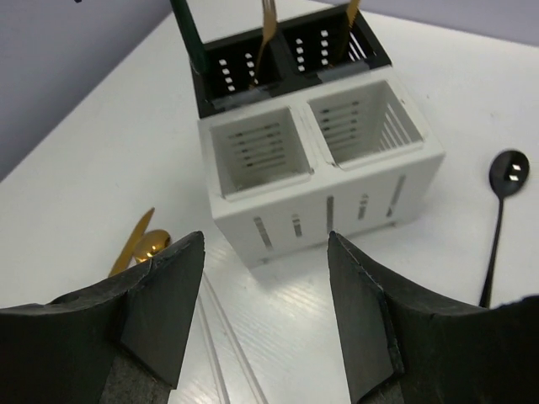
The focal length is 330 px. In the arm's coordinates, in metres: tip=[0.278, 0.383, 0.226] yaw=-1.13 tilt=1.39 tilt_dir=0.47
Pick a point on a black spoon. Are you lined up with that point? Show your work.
Black spoon: pixel (509, 168)
Going straight down, the gripper lands at: (306, 321)
Gap right in the picture ≈ 0.229 m
Gap up in the picture ≈ 0.151 m
Picture right, in the arm's axes = (cos(yaw), sin(yaw)) = (cos(-1.13), sin(-1.13)) = (0.427, -0.904)
Picture up, in the arm's axes = (-sin(yaw), cos(yaw)) = (0.904, 0.427)
Move = gap right · picture right + gap up · picture up = 0.229 · (0.427, -0.904) + 0.151 · (0.904, 0.427) = (0.234, -0.143) m
Goal = tip + move = (0.278, 0.383) + (0.234, -0.143) = (0.512, 0.240) m
Length of the move = √(0.234² + (-0.143)²) = 0.274 m
Lined up (within 0.02 m)? 0.274 ≥ 0.02, so no
